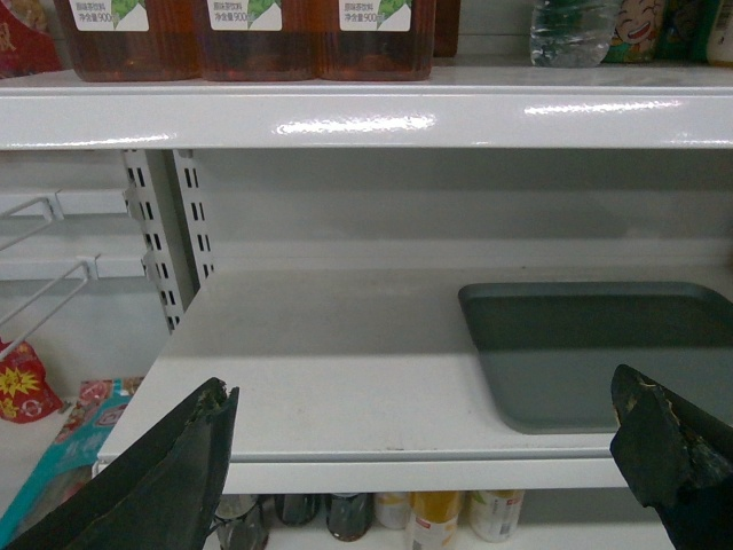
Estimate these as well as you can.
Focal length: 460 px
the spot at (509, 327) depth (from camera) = 554mm
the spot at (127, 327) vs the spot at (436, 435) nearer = the spot at (436, 435)
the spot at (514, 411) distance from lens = 431mm
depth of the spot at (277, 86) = 255mm
